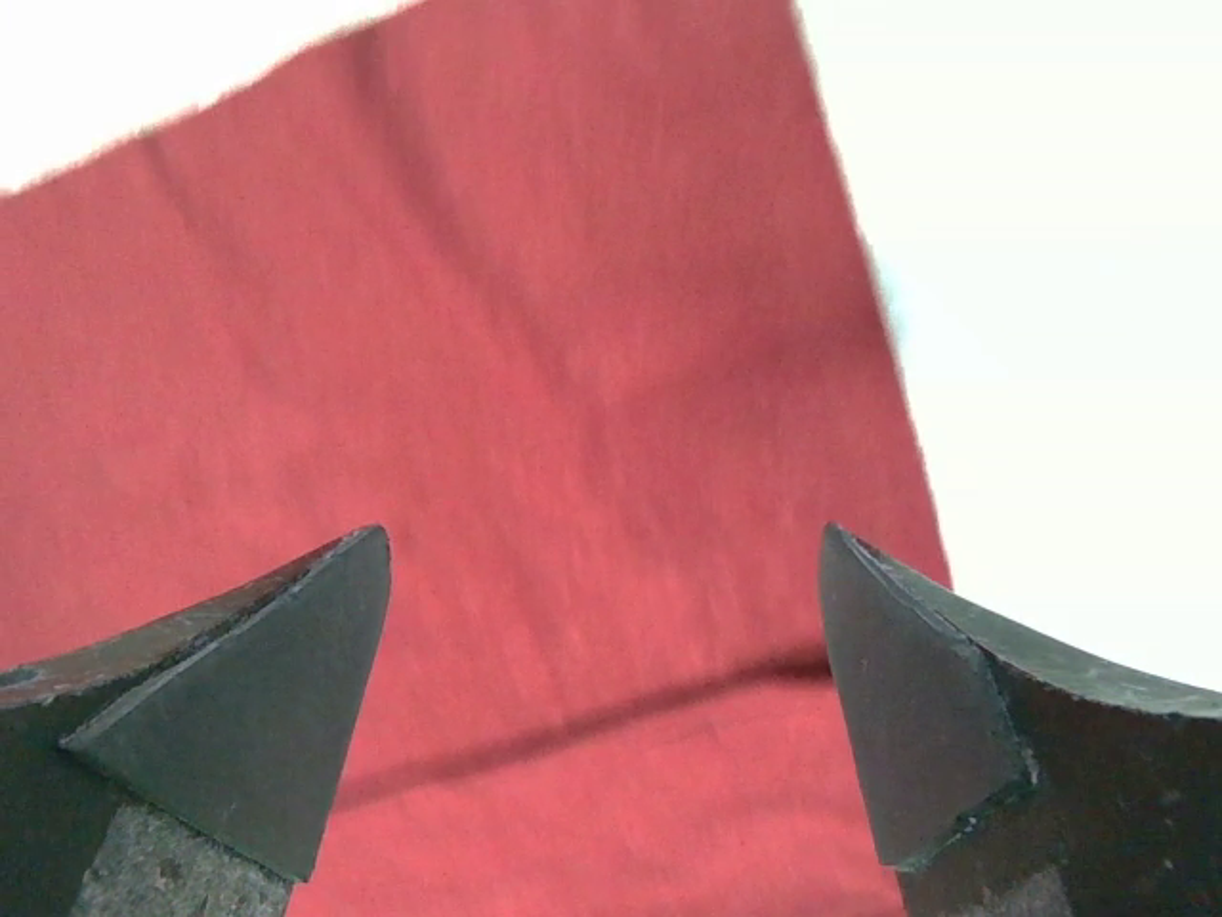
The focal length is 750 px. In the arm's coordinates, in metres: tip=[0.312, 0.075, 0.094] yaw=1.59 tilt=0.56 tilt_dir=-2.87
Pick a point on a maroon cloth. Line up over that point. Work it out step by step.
Maroon cloth: at (503, 285)
Going straight down, the gripper lands at: (656, 425)
Gap right in the picture ≈ -0.045 m
Gap up in the picture ≈ 0.041 m
Picture right, in the arm's axes = (cos(yaw), sin(yaw)) = (cos(1.59), sin(1.59)) = (-0.019, 1.000)
Picture up, in the arm's axes = (-sin(yaw), cos(yaw)) = (-1.000, -0.019)
Move = gap right * picture right + gap up * picture up = -0.045 * (-0.019, 1.000) + 0.041 * (-1.000, -0.019) = (-0.040, -0.046) m
Goal = tip + move = (0.312, 0.075) + (-0.040, -0.046) = (0.272, 0.029) m
Length of the move = sqrt((-0.040)^2 + (-0.046)^2) = 0.061 m
Lined up already (within 0.02 m)? 0.061 >= 0.02, so no
